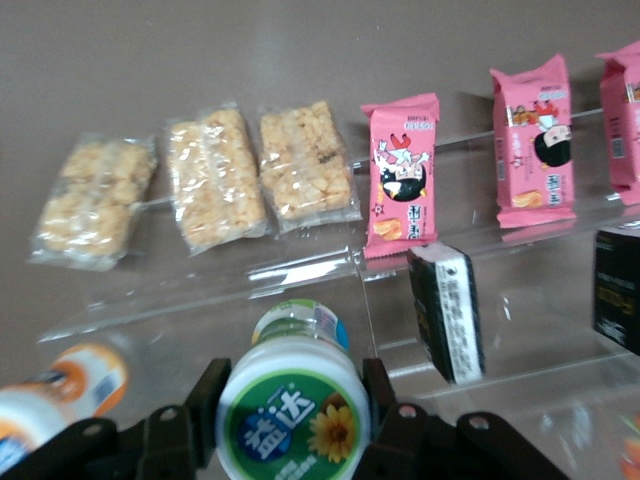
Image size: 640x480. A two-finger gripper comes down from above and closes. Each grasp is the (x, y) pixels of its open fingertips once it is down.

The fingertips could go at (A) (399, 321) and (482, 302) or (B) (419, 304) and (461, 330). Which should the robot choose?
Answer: A

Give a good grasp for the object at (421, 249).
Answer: [[390, 322], [489, 292]]

